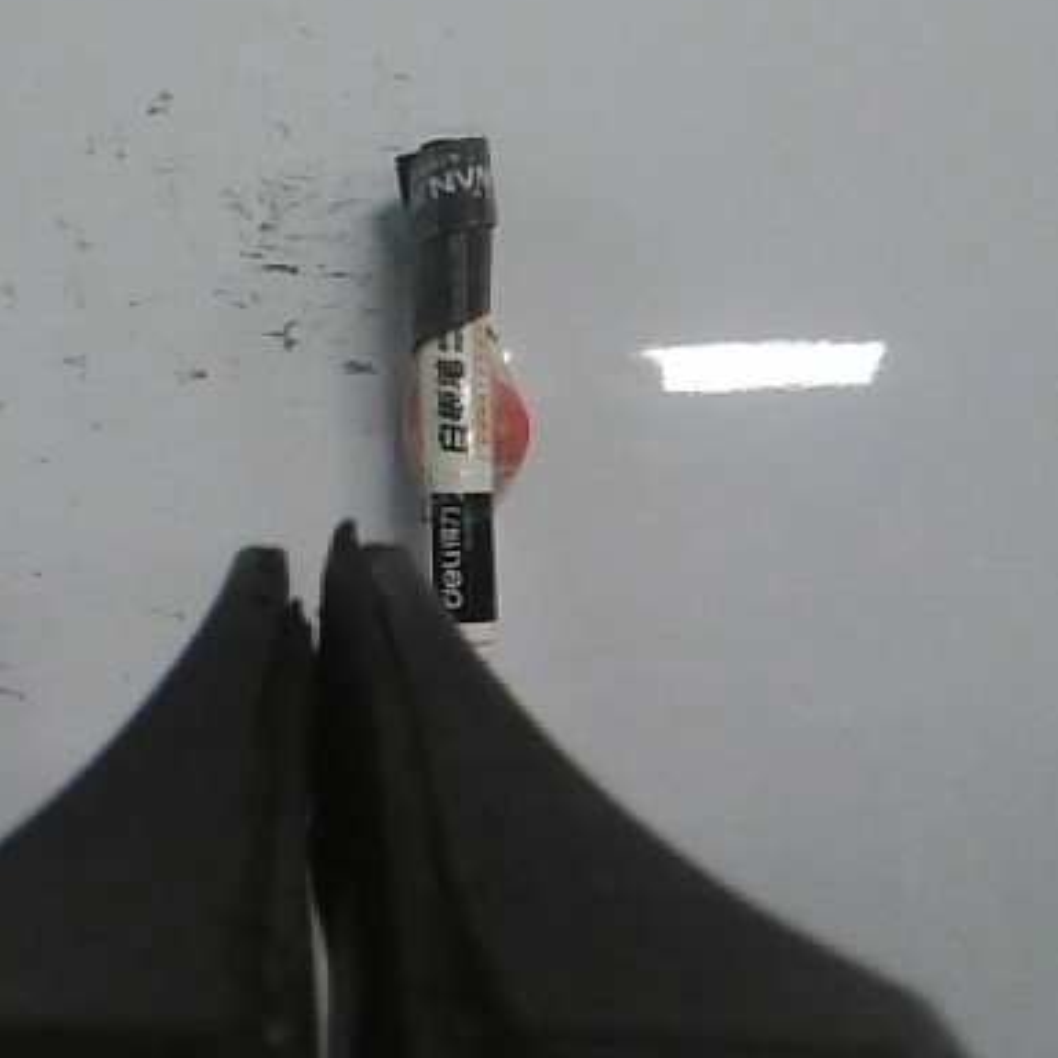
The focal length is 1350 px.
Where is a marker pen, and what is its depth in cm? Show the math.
Location: (458, 384)
Opposite edges: (416, 394), (495, 389)
Apparent span = √((495 − 416)² + (394 − 389)²) = 79 px
Actual span ≈ 1.8 cm
Distance from the camera = focal length × actual span ÷ apparent span = 1350 × 1.8 ÷ 79 = 30.8 cm
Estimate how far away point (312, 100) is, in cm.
33.4
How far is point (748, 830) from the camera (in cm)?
31.9
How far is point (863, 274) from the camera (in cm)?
32.9
